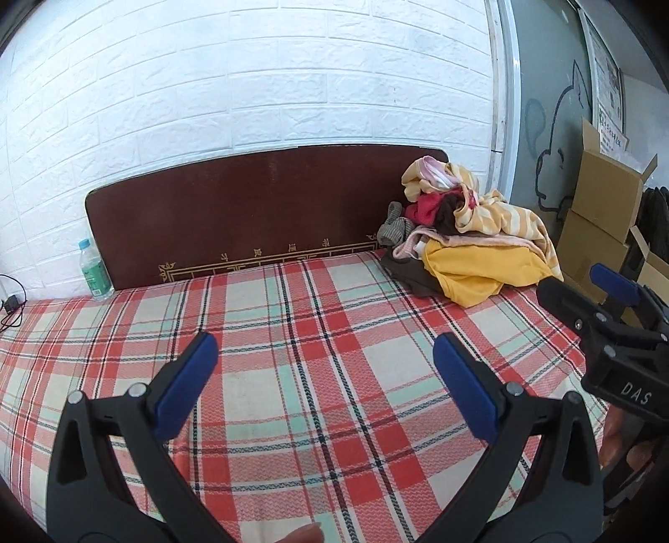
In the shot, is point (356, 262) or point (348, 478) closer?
point (348, 478)

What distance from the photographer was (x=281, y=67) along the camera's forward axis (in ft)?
1.16

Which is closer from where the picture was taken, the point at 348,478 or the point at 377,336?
the point at 348,478

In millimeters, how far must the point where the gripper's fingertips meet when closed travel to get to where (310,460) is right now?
190

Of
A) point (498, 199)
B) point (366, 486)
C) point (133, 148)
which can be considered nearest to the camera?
point (366, 486)

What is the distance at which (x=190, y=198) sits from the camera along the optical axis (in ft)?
1.31

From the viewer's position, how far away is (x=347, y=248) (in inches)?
21.93

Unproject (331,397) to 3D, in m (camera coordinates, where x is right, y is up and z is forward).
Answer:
(0.005, -0.160, 0.286)

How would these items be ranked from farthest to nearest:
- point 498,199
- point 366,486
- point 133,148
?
point 498,199
point 133,148
point 366,486

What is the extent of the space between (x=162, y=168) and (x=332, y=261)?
38.6cm

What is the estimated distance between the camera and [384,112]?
448mm

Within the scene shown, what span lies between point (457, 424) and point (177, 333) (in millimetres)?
424

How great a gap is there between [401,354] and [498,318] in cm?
19.9

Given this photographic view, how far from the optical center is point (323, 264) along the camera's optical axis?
1.744 ft

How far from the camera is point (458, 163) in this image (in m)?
0.55

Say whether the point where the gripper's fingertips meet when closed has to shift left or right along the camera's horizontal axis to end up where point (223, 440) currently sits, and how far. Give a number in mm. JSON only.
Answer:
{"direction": "left", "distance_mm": 119}

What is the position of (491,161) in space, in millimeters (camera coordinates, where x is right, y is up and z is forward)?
(460, 296, 569)

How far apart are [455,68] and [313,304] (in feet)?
2.06

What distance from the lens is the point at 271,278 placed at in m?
0.49

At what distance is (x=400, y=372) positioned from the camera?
0.31 metres

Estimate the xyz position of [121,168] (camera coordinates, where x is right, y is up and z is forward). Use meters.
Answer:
(-0.381, 0.183, 0.337)

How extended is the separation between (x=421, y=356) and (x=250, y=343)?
0.25 m

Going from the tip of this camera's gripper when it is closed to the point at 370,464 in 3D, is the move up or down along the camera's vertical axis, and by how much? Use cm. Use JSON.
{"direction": "down", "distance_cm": 17.3}

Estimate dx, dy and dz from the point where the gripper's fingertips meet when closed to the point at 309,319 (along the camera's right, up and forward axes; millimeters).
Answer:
(-27, -49, 270)

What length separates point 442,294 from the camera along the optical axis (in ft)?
1.35

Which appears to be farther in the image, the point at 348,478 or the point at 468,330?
the point at 468,330

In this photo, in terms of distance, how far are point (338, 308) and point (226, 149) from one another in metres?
0.34
